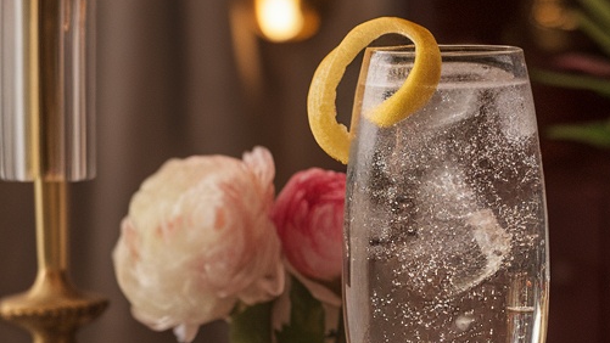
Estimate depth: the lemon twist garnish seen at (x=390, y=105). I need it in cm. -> 87.1cm
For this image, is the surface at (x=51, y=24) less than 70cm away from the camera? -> Nope
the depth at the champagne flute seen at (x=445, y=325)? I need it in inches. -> 34.5in
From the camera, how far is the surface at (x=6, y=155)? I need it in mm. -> 1092mm
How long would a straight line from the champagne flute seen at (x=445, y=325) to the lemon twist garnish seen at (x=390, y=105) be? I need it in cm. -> 7.3cm
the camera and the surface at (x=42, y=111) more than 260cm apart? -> Nope
